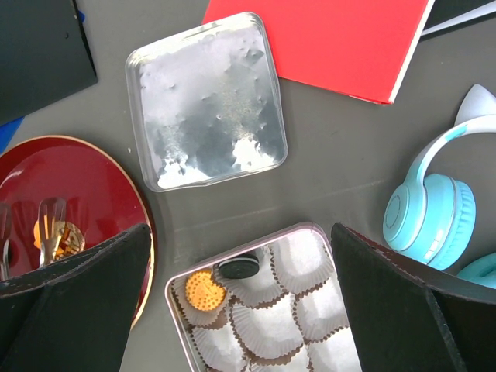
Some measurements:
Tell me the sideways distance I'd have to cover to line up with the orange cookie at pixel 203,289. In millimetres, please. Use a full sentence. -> Taken left-right from the claw, the orange cookie at pixel 203,289 is located 49 millimetres left.
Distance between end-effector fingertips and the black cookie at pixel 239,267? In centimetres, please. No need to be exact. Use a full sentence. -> Measured at the fingertips, my distance to the black cookie at pixel 239,267 is 19 centimetres.
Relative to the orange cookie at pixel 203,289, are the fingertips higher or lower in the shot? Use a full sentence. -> In the shot, the fingertips appear higher than the orange cookie at pixel 203,289.
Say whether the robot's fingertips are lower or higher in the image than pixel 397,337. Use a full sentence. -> The robot's fingertips are higher in the image.
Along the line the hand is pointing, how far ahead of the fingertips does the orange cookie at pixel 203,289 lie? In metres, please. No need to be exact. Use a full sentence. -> Looking down the gripper's axis, the fingertips are behind the orange cookie at pixel 203,289 by 0.06 metres.
